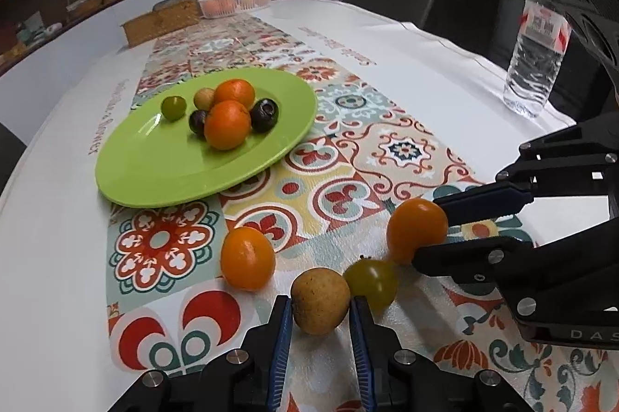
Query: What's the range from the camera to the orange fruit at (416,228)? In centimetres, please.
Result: 13.2
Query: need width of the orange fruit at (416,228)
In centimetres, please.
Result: 2.4
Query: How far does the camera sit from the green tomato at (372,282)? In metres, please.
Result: 0.129
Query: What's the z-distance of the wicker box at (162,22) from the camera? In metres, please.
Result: 0.611
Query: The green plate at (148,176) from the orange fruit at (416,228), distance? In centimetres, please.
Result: 20.8
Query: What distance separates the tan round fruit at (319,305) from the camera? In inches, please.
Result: 4.5
